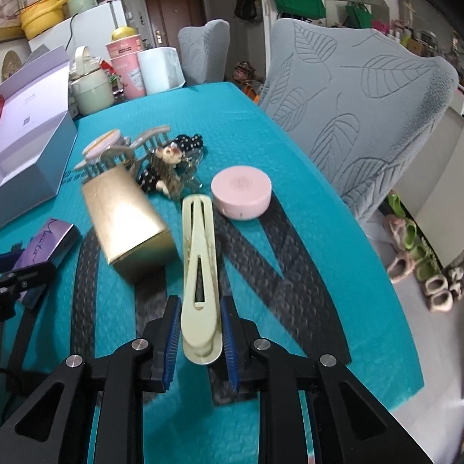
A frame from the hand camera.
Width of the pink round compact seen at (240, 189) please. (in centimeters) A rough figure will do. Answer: It measures about 5 centimeters.
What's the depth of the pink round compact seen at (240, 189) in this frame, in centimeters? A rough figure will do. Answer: It's 17 centimeters away.
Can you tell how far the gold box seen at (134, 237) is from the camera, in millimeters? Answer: 133 millimeters, roughly.
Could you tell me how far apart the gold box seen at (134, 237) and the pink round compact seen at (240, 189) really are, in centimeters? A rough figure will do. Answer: Close to 9 centimeters.
